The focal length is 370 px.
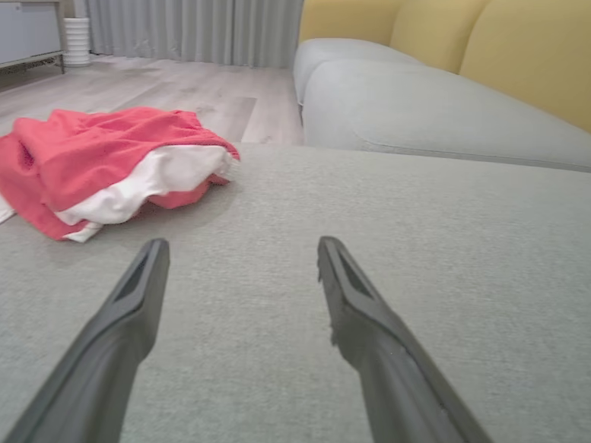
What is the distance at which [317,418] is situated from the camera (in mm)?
175

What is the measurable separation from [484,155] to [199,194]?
1.870ft

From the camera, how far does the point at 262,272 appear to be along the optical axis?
24.6 cm

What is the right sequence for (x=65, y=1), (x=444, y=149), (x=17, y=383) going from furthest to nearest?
(x=65, y=1), (x=444, y=149), (x=17, y=383)

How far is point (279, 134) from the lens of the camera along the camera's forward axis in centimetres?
176.7

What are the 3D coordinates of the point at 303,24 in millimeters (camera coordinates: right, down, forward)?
(60, -1456, 2751)

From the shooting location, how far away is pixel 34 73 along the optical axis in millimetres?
2467

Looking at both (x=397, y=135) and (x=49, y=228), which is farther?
(x=397, y=135)

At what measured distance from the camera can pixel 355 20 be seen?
2.66 m

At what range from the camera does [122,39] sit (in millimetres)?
3468

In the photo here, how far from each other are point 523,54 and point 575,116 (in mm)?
359

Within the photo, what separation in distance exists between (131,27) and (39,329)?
4057 mm

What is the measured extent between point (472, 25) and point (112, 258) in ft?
5.90

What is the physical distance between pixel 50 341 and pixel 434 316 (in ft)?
0.72

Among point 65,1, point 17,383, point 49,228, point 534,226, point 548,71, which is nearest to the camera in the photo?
point 17,383

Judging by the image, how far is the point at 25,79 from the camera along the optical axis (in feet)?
7.45

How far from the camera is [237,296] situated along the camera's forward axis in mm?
226

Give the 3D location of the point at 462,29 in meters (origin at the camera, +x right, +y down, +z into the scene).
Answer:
(0.695, -0.807, 1.634)

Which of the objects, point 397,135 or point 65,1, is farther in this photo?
point 65,1

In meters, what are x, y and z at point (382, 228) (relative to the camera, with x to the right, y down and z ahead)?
(0.068, 0.005, 0.308)

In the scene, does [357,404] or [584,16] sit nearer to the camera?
[357,404]

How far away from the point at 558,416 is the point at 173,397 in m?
0.19

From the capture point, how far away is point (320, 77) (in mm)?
1377
